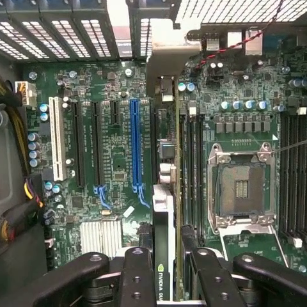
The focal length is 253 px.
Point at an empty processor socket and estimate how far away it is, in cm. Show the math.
Position in the image: (240, 188)
Edge pixels: (242, 165), (242, 214)
Apparent size = 214 − 165 = 49 px
True size ≈ 5.6 cm
Depth = focal length × true size ÷ apparent size = 253 × 5.6 ÷ 49 = 28.9 cm
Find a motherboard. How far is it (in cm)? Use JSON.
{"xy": [100, 160], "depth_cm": 27.0}
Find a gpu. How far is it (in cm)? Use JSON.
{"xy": [164, 211], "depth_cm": 13.5}
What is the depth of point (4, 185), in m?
0.23
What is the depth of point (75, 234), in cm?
28.0
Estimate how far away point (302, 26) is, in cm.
23.9
